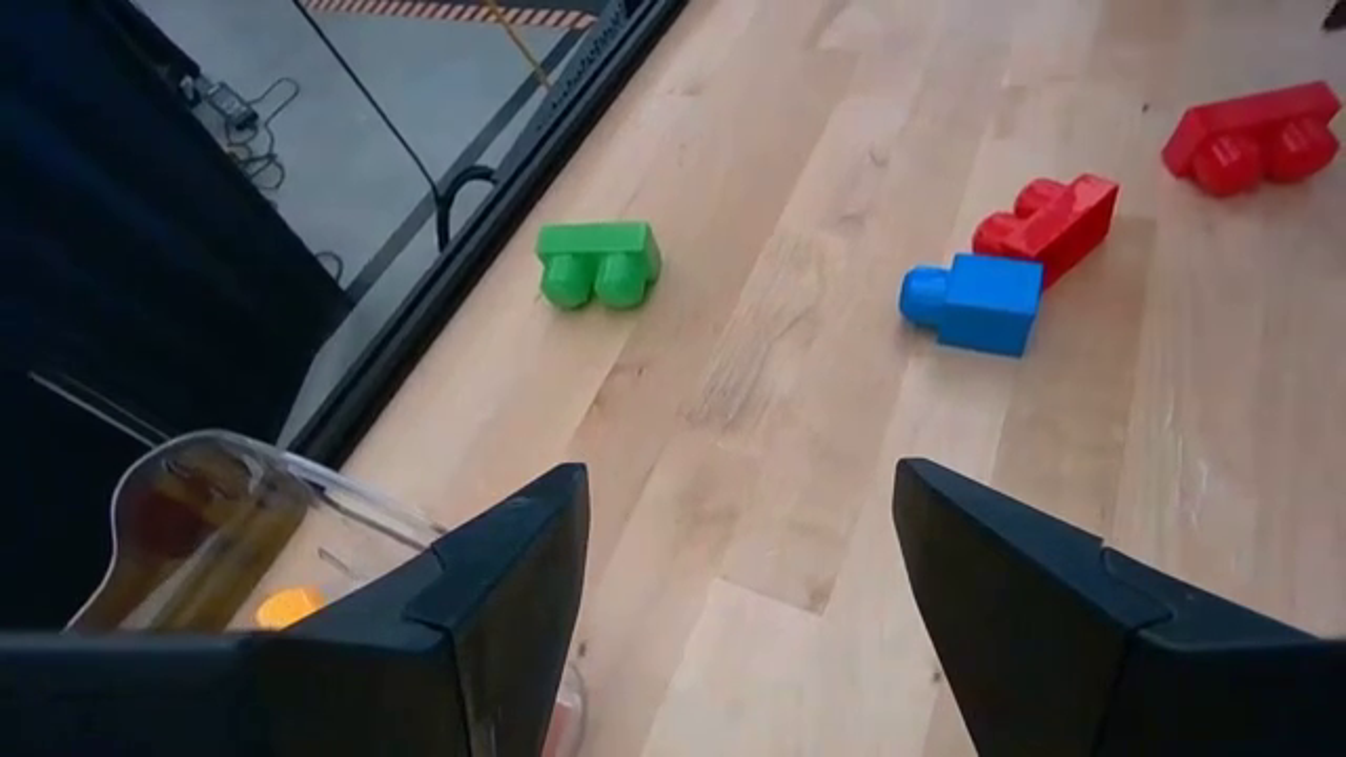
The green block at pixel x=600, y=255 is placed, relative to the long red block at pixel x=1258, y=135, to the left in this shot.
Vertical direction of the green block at pixel x=600, y=255 from the long red block at pixel x=1258, y=135 in the frame: down
